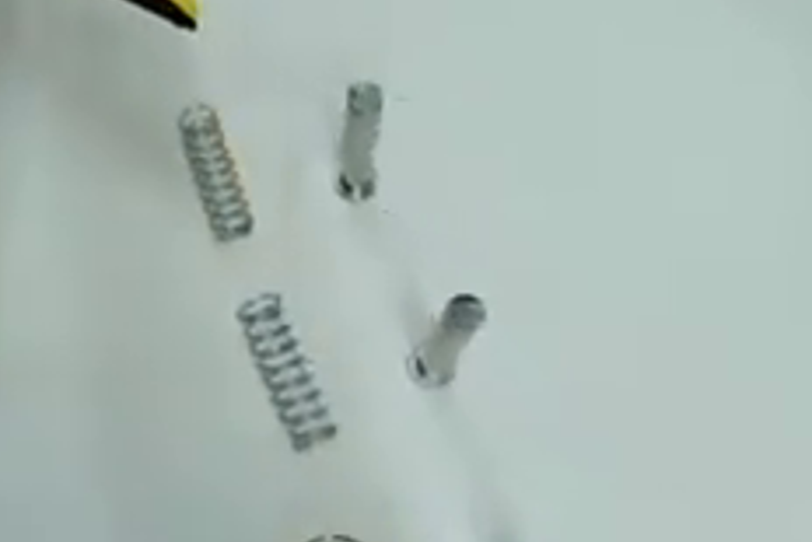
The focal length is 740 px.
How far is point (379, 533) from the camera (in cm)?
22.7
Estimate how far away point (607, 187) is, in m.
0.28
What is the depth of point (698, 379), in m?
0.24
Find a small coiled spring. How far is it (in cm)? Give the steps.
Pixel: (292, 382)
Edges: (255, 300), (316, 441)
Apparent size = √((316 − 255)² + (441 − 300)²) = 154 px
True size ≈ 5.3 cm
Distance = focal length × true size / apparent size = 740 × 5.3 / 154 = 25.5 cm
